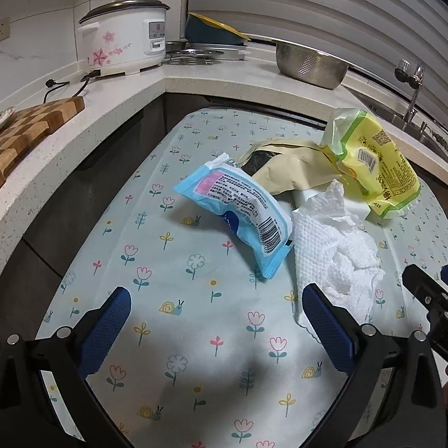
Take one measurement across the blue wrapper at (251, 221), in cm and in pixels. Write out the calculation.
Actual size ≈ 11.9 cm
Edges: (198, 168), (286, 255)
Size in pixels = sqrt((286 - 198)^2 + (255 - 168)^2) = 124 px
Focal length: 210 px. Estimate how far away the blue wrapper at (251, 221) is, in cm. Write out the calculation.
Depth = focal length * actual size / size in pixels = 210 * 11.9 / 124 = 20.2 cm
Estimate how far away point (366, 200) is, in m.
0.225
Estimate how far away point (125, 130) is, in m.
0.317
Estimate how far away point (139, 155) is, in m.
0.424
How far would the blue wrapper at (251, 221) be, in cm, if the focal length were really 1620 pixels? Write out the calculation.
Depth = focal length * actual size / size in pixels = 1620 * 11.9 / 124 = 155.5 cm
